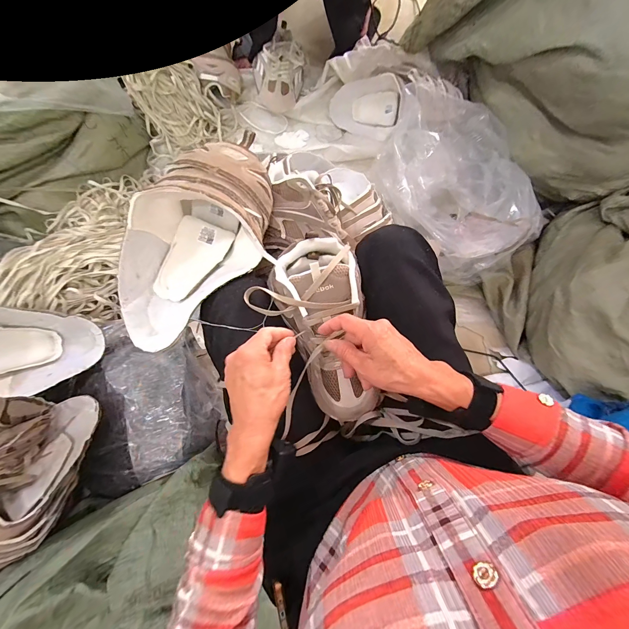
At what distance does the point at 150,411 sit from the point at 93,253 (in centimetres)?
38.9

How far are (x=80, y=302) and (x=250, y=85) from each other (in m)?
0.785

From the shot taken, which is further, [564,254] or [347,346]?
[564,254]

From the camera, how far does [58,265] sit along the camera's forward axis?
0.641 meters

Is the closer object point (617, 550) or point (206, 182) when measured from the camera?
point (617, 550)

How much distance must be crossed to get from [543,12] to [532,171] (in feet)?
0.952

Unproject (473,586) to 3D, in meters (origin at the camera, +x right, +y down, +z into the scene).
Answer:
(0.085, 0.145, 0.155)

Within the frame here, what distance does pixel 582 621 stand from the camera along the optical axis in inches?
5.05

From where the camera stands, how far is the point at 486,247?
580mm

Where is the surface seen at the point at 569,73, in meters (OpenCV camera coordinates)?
(0.434, -0.410, 0.496)

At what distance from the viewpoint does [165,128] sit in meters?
0.813

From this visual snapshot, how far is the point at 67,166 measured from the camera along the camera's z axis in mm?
704

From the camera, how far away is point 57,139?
670 mm

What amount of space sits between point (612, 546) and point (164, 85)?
1105 millimetres

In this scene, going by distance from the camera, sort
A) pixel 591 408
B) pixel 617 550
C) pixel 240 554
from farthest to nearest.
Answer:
1. pixel 591 408
2. pixel 240 554
3. pixel 617 550

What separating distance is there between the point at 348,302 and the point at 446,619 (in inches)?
10.65

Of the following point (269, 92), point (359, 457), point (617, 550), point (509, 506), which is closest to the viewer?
point (617, 550)

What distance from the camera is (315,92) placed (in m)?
0.884

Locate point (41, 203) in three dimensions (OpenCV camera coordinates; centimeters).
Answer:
(-65.9, -26.9, 70.5)

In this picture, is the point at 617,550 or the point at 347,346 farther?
the point at 347,346

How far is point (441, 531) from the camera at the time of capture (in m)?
0.184

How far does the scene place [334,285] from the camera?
0.352m

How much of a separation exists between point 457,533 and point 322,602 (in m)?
0.091
